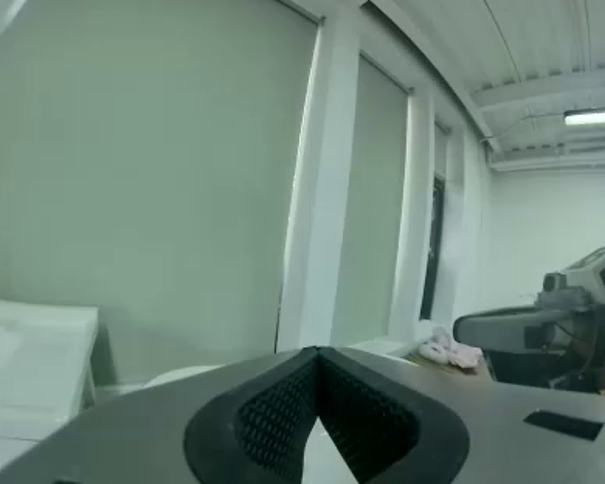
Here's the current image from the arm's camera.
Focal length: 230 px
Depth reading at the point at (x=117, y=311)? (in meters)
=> ~0.79 m
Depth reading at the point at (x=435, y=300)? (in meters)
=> ~2.35 m
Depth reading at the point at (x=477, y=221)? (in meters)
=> ~2.47 m
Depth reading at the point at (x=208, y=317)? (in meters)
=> ~1.02 m
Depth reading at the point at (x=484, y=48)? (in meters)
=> ~1.38 m
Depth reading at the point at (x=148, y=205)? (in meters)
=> ~0.85 m
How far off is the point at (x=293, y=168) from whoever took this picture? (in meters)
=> ~1.24 m
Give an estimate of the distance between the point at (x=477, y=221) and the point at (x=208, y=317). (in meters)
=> ~3.01 m
